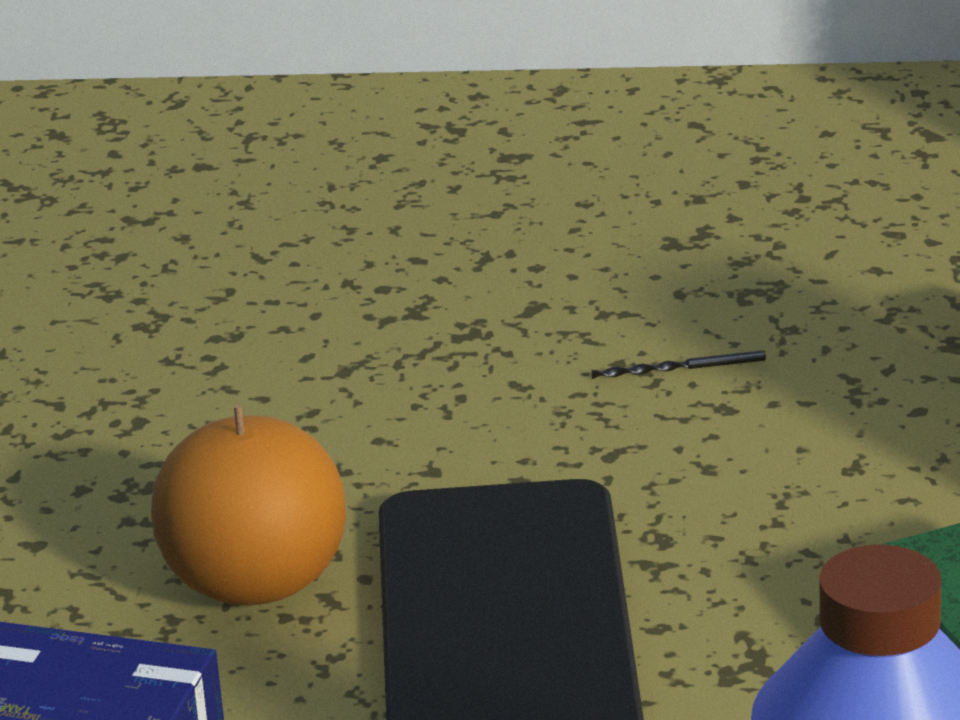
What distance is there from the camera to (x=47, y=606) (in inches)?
43.42

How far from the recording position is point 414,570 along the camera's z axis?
1.094 metres

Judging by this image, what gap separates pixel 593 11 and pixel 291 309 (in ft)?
0.754

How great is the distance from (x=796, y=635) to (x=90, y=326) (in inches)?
12.89

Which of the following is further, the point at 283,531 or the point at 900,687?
the point at 283,531

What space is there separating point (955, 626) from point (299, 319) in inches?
13.31

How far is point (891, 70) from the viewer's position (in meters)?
1.412

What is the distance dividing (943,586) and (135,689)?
0.244 m

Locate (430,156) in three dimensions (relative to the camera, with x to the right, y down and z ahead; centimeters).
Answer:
(-2.0, -8.2, 136.7)

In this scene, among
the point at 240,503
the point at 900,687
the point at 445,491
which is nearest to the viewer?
the point at 900,687

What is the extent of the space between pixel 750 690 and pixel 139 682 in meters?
0.188

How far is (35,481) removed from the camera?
1169 mm

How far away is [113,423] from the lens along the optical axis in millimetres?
1200

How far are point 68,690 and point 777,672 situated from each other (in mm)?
234

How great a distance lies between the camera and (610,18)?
1.417 meters

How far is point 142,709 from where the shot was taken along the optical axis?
98.6cm

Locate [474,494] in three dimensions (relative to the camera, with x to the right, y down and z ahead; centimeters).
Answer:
(-0.2, 4.5, 113.2)

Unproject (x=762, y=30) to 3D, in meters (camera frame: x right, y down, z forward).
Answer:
(0.118, -0.137, 1.415)

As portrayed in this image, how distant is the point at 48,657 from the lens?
1.011 meters

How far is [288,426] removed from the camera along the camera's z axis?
1.088 metres

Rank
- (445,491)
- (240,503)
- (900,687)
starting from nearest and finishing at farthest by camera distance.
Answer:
(900,687) → (240,503) → (445,491)

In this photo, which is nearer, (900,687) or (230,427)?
(900,687)

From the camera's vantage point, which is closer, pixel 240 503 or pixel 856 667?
pixel 856 667
